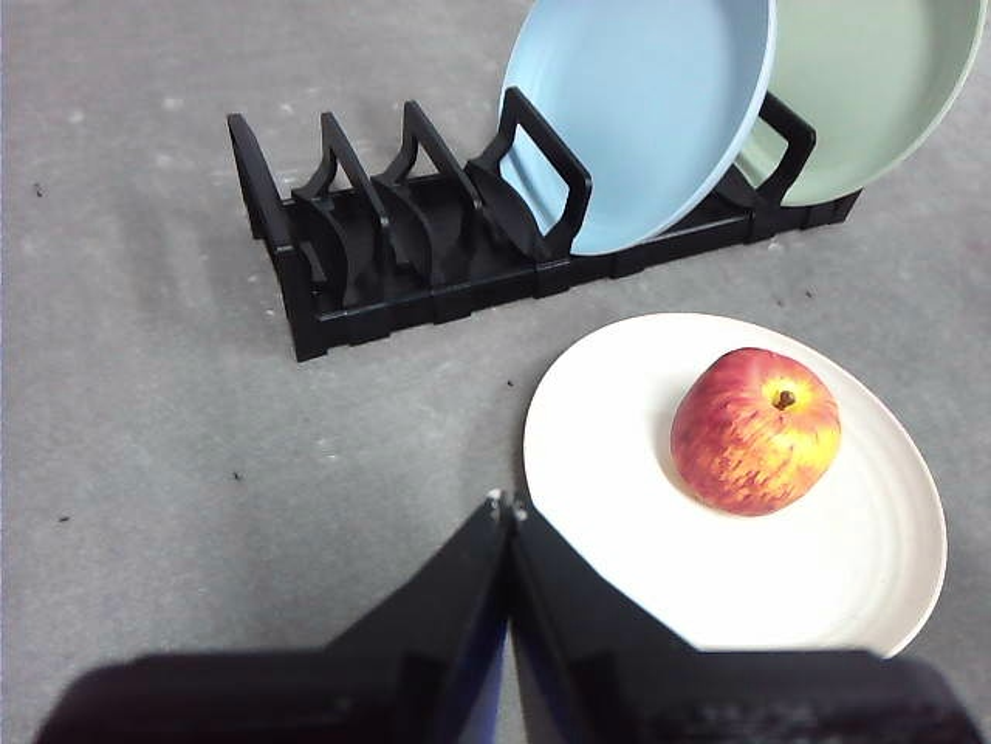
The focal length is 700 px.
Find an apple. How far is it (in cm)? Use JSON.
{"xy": [754, 430], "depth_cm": 30.7}
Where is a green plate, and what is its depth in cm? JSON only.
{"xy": [872, 70], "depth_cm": 45.3}
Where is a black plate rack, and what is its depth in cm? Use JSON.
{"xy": [387, 254], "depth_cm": 37.3}
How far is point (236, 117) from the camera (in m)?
0.39
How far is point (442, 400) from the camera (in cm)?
37.8
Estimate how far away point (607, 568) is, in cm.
31.9
